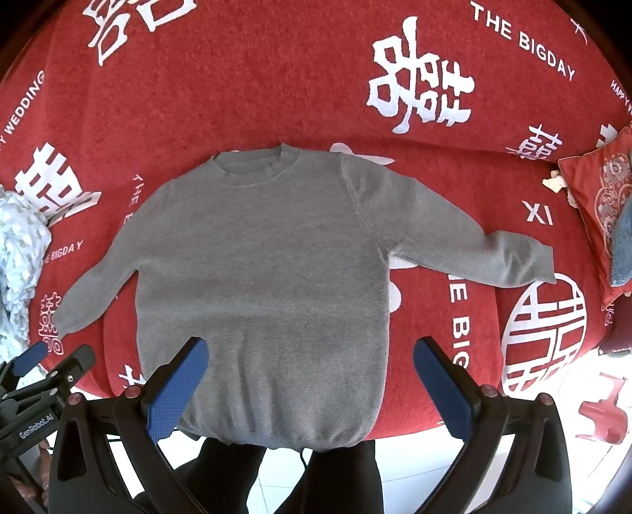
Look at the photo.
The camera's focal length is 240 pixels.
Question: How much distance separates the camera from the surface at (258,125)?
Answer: 11.3 inches.

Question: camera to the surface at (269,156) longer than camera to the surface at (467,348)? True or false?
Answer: True.

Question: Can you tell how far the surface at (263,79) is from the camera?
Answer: 8.6 inches.

